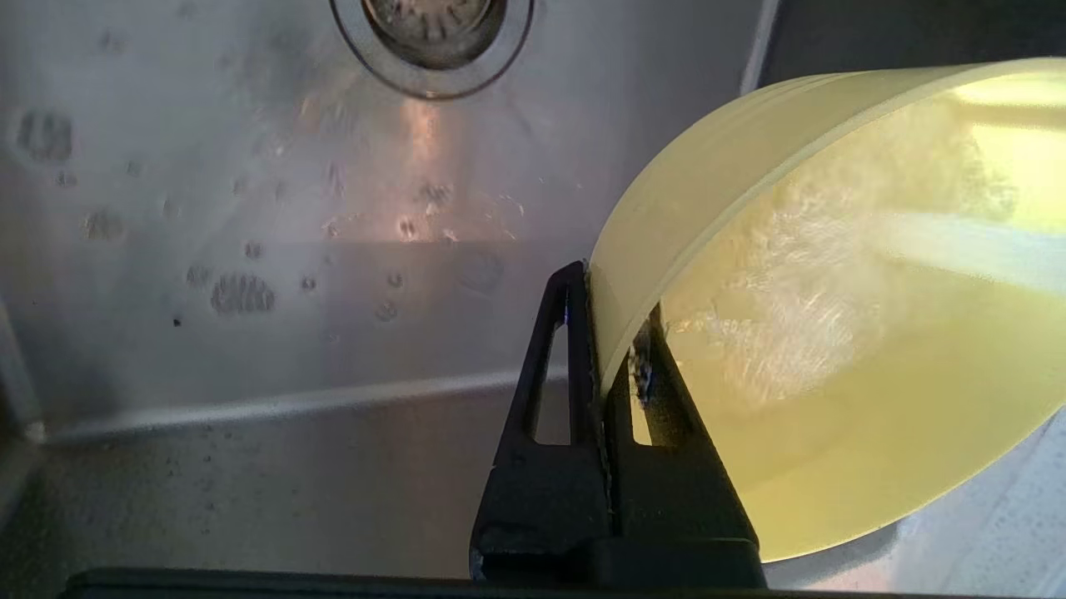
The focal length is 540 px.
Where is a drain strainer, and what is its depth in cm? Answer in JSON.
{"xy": [438, 47], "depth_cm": 33.8}
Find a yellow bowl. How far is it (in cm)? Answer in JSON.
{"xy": [834, 230], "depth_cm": 15.2}
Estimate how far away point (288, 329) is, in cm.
35.9
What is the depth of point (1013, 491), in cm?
37.1
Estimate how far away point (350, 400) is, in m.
0.392
